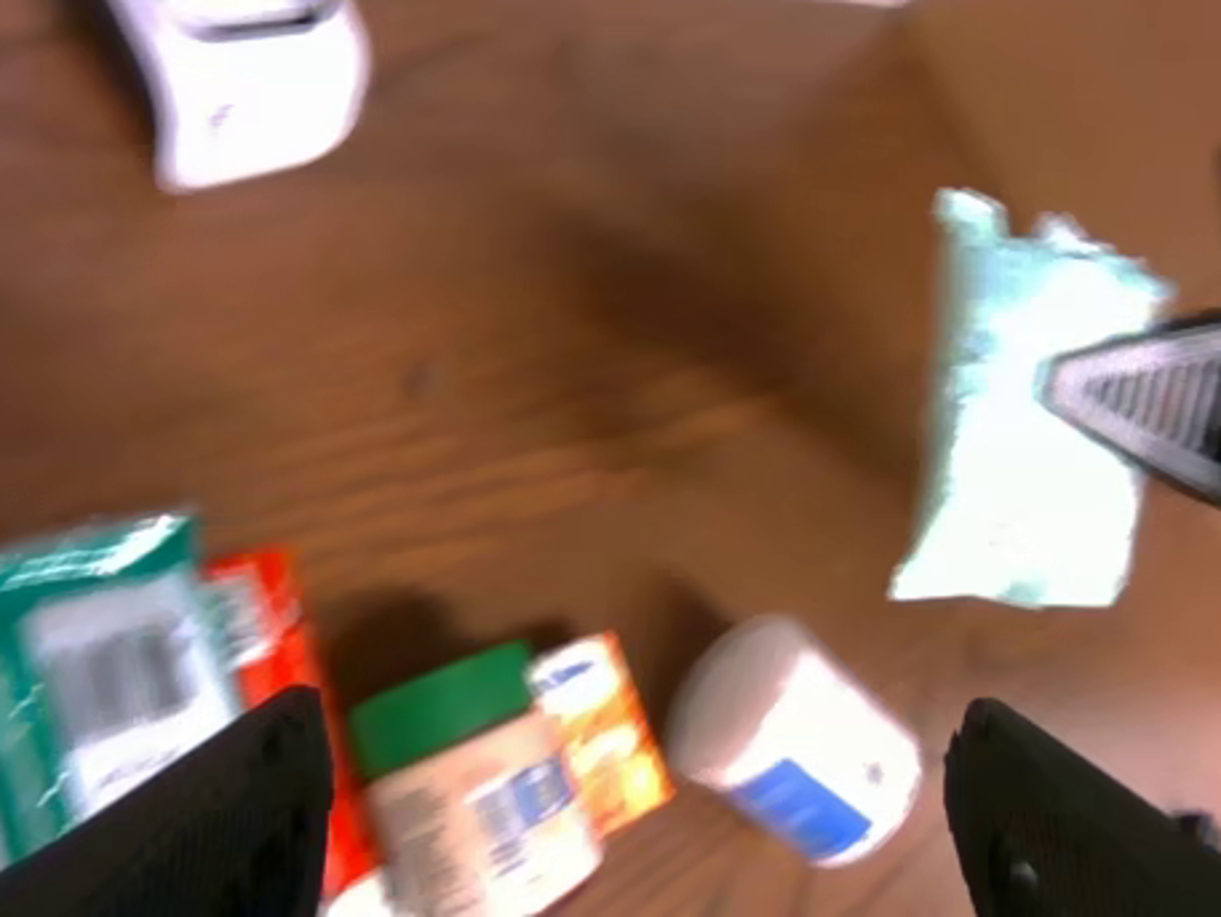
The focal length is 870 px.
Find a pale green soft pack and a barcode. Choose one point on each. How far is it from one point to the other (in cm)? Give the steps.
Pale green soft pack: at (1029, 493), depth ≈ 28.4 cm
Barcode: at (116, 677), depth ≈ 27.0 cm
Offset in the image plane ≈ 29.8 cm
Depth offset = 28.4 - 27.0 = 1.4 cm
Straight-line distance = √(offset in the image plane² + depth offset²) = √(29.8² + 1.4²) = 29.8 cm
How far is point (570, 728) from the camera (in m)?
0.34
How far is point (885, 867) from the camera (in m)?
0.44
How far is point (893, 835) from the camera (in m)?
0.46
